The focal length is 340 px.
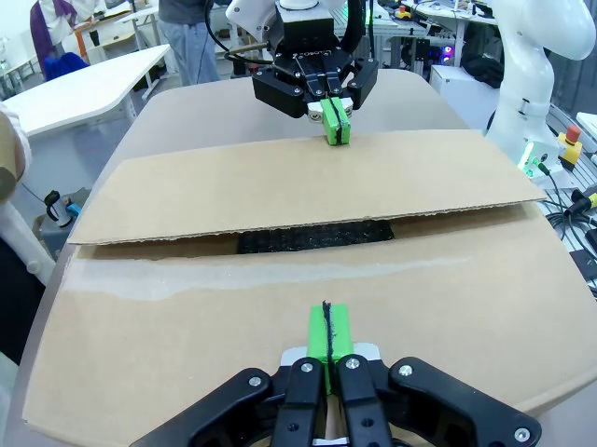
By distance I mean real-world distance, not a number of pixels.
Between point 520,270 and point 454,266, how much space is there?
44 mm

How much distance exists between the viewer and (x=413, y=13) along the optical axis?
1.821 m

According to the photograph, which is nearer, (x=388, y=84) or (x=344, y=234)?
(x=344, y=234)

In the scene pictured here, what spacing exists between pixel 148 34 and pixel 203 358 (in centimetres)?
342.6

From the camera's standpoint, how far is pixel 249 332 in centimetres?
15.5

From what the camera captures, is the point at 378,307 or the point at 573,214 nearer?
the point at 378,307

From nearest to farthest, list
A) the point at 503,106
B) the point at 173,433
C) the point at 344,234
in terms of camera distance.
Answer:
the point at 173,433, the point at 344,234, the point at 503,106

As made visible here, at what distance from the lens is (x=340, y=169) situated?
0.244 meters

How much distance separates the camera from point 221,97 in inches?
24.20

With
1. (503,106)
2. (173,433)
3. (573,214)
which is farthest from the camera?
(503,106)

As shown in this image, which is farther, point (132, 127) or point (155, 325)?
point (132, 127)

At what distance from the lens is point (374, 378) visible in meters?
0.097

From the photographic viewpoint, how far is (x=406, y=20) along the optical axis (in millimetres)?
1782

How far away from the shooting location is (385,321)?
0.155 meters

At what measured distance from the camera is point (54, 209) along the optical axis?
3.447ft

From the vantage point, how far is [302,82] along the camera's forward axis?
0.287 meters

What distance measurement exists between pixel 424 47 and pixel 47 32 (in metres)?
3.793

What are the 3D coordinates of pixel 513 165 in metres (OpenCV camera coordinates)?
(0.182, -0.053, 0.242)

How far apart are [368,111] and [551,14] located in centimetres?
37.9

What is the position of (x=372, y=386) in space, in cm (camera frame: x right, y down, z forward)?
(2.1, 4.5, 8.8)

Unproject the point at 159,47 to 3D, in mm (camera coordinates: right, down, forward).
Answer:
(-515, -670, 1059)

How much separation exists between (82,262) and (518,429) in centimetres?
24.1

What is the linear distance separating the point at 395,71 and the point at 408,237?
0.612 m
